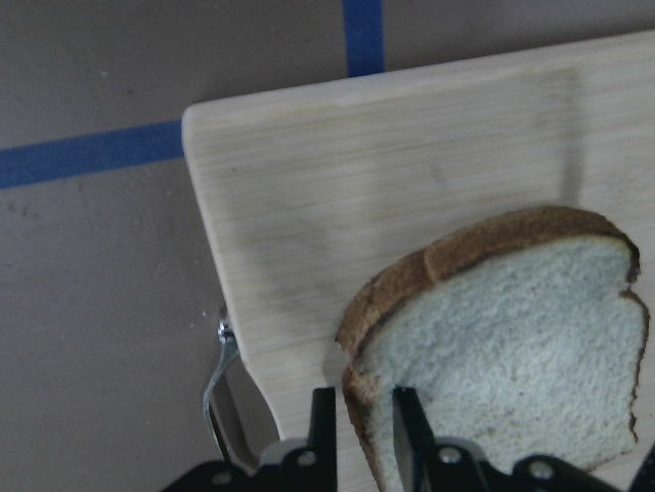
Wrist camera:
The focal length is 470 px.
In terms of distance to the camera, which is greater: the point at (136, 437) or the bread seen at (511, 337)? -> That would be the point at (136, 437).
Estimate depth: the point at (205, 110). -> Approximately 11.4 centimetres.
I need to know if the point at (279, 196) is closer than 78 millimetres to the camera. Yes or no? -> No
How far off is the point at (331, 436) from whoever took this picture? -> Close to 12.6 centimetres.
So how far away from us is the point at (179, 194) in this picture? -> Looks like 13.1 centimetres.
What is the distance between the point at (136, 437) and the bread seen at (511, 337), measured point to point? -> Roughly 13.8 centimetres in a straight line.
